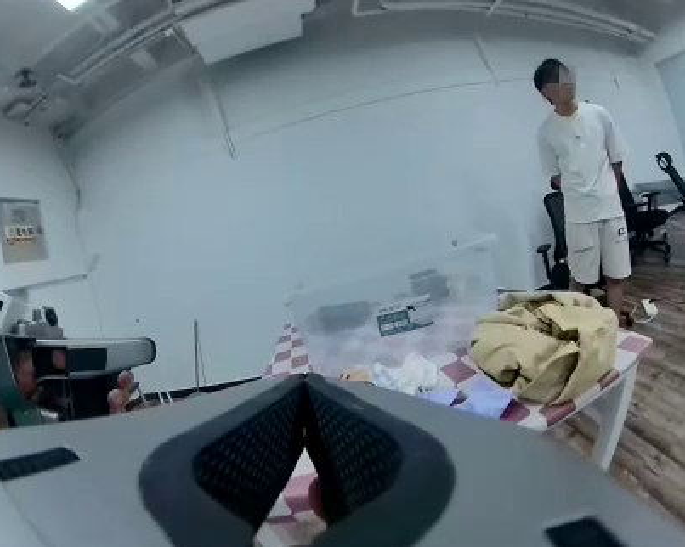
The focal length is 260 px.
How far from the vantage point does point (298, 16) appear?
1.35m

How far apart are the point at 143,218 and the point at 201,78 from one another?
136.7 centimetres

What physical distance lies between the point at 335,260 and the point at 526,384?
5.502 ft

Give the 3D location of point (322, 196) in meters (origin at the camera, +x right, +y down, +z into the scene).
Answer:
(-0.154, -0.606, 1.950)

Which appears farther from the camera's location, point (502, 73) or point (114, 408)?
point (502, 73)

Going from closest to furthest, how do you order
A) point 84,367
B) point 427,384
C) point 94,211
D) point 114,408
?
1. point 84,367
2. point 114,408
3. point 427,384
4. point 94,211

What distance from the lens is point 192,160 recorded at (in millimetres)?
1811

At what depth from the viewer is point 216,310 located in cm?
199.9

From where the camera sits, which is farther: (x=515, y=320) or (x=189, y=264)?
(x=189, y=264)

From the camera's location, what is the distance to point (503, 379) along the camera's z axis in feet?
1.59

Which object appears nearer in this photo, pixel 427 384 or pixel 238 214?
pixel 427 384

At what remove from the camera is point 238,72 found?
5.680ft

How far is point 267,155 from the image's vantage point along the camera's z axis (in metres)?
1.87

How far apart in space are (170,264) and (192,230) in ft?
1.20

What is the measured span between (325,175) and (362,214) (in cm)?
43.0

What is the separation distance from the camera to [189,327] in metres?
2.00

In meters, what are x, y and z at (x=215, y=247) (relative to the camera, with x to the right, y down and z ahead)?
(-1.038, -0.206, 1.926)

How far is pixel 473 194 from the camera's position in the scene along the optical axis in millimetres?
2048

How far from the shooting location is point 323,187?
194.3cm

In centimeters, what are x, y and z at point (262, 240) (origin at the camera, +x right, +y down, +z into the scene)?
(-63.2, -26.0, 195.4)

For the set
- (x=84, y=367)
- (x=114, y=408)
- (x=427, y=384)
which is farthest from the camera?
(x=427, y=384)

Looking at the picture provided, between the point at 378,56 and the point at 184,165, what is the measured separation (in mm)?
1966

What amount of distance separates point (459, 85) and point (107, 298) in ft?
12.71
